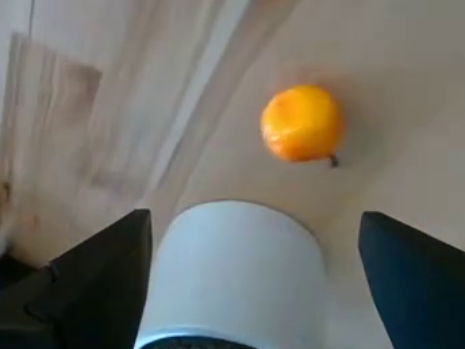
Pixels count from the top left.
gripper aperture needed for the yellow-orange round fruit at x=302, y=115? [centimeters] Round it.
3 centimeters
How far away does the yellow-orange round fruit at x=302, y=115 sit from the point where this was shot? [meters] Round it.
0.17 meters
